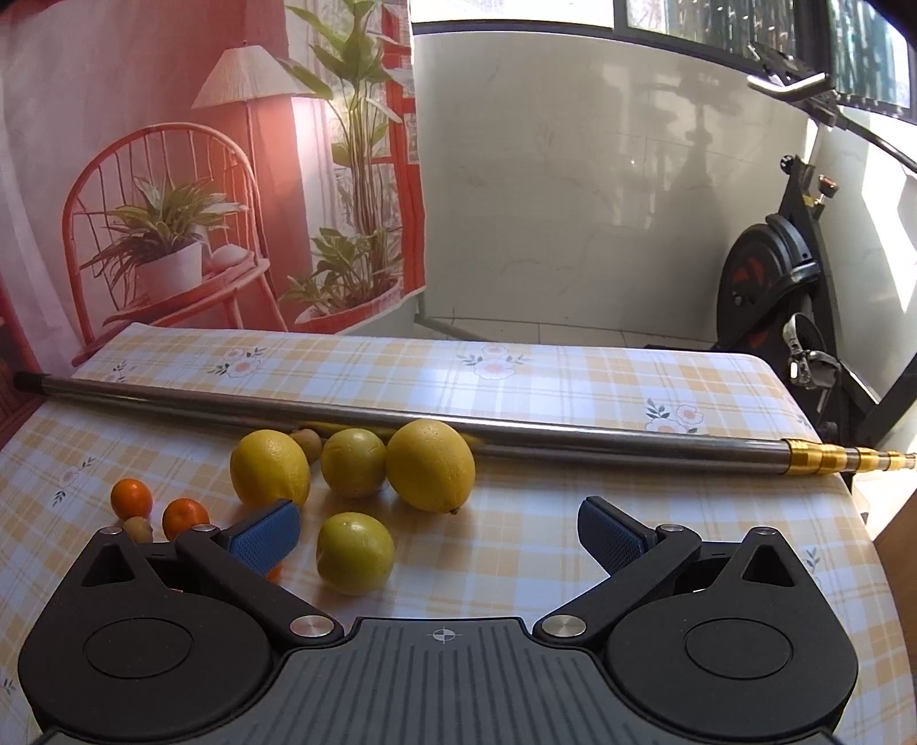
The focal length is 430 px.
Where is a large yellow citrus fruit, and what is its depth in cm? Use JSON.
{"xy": [428, 459], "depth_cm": 25.3}
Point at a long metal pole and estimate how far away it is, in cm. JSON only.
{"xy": [561, 443], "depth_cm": 29.0}
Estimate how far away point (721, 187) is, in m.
1.000
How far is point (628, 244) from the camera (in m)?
1.193
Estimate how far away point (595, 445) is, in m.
0.286
